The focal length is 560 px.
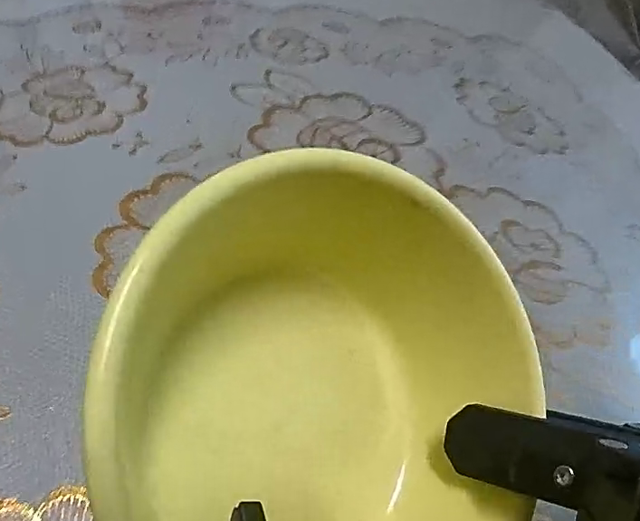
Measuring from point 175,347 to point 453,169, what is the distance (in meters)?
0.24

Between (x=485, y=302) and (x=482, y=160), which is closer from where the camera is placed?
(x=485, y=302)

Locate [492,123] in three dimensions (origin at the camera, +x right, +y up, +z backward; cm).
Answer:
(12.4, 9.8, -37.2)

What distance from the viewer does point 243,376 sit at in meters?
0.14

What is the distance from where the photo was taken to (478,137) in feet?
1.16

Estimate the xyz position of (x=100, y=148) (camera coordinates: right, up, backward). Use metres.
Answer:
(-0.107, 0.060, -0.263)

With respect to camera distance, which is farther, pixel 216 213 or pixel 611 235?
pixel 611 235

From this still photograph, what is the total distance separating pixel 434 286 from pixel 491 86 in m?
0.32

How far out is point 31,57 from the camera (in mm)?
316

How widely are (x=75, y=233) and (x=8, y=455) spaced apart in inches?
4.07

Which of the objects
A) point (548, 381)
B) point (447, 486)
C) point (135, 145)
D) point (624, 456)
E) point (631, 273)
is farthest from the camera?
point (631, 273)

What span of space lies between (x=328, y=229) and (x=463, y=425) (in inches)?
2.34

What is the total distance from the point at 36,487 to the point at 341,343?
0.349ft

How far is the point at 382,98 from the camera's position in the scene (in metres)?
0.35

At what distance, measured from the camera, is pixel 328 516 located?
0.14m

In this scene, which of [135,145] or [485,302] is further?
[135,145]

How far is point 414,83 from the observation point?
0.38 metres

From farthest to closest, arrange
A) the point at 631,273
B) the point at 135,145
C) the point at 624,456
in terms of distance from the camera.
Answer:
the point at 631,273, the point at 135,145, the point at 624,456

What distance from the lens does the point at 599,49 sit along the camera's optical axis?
615 millimetres

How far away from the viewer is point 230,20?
392 millimetres

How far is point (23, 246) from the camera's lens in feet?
0.69

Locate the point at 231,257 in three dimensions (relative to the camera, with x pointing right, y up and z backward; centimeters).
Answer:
(-2.1, 0.1, -12.9)

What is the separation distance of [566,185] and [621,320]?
10.7cm
